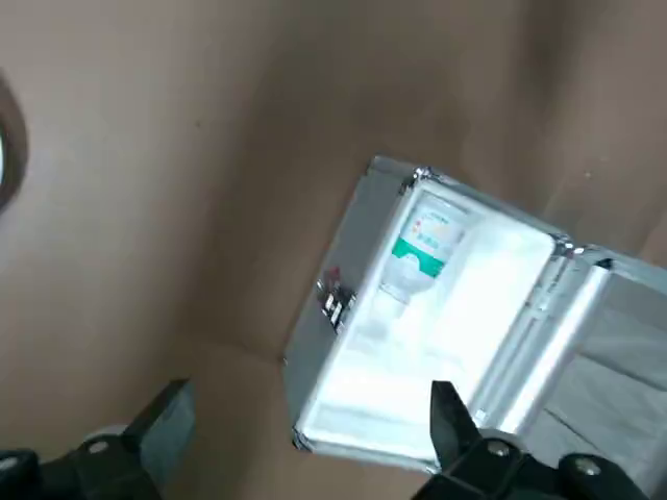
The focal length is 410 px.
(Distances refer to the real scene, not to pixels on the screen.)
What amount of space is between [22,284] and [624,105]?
2.067 ft

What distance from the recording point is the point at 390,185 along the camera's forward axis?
12.44 inches

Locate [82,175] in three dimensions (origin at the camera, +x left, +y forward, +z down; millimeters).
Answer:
(216, 343, -69)

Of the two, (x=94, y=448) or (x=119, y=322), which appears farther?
(x=119, y=322)

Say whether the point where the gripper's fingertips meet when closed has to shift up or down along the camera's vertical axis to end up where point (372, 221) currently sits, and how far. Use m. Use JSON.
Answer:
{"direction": "up", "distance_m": 0.078}

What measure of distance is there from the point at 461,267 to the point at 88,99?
0.339 meters

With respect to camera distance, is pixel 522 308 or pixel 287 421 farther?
pixel 287 421

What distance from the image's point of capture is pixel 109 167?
34.6cm

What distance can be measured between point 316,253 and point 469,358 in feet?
0.583

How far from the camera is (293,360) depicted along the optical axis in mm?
403

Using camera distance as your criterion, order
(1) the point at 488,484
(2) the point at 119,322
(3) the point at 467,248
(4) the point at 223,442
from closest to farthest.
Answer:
(1) the point at 488,484 → (3) the point at 467,248 → (2) the point at 119,322 → (4) the point at 223,442

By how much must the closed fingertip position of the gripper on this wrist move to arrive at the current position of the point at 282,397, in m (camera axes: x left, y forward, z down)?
(0.051, 0.299, 0.109)

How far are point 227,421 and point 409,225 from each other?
1.011ft

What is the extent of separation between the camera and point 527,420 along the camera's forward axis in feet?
1.168

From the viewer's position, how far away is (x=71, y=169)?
340 millimetres

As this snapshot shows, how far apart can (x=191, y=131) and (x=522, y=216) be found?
0.286m

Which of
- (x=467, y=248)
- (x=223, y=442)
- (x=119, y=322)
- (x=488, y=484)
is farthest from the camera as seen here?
(x=223, y=442)

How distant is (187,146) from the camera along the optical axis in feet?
1.163

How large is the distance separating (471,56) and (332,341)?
0.975ft

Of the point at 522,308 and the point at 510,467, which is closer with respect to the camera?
the point at 510,467

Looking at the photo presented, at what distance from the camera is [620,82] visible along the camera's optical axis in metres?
0.427

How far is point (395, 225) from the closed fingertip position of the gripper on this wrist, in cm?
16.6

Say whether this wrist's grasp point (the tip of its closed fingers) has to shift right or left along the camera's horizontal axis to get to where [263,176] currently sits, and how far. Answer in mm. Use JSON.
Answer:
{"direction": "left", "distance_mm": 59}

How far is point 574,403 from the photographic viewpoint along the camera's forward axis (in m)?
0.325

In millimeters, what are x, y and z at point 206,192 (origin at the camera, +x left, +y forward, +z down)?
(118, 370, -58)

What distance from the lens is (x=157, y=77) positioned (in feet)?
1.095

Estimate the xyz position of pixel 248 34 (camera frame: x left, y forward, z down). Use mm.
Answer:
(73, 339, -187)
